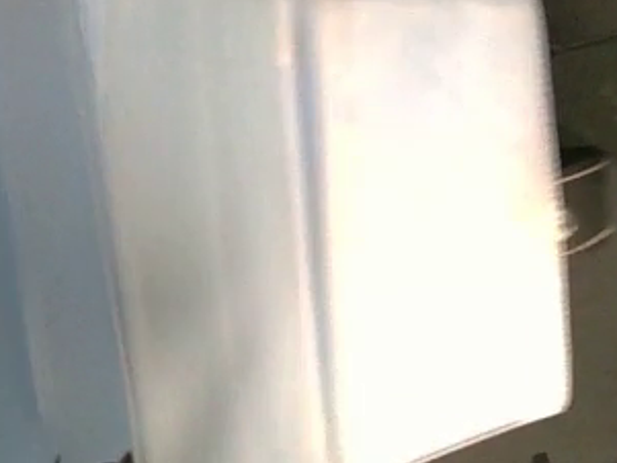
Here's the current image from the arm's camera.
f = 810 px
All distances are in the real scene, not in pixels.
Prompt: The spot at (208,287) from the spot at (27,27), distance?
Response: ~4.4 cm

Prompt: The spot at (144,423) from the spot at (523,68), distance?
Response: ~10.8 cm

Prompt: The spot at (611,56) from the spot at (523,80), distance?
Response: ~2.3 cm

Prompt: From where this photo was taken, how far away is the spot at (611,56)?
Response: ~17.3 cm

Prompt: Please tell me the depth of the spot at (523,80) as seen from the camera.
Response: ~16.7 cm

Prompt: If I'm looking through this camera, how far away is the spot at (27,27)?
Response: ~10.9 cm

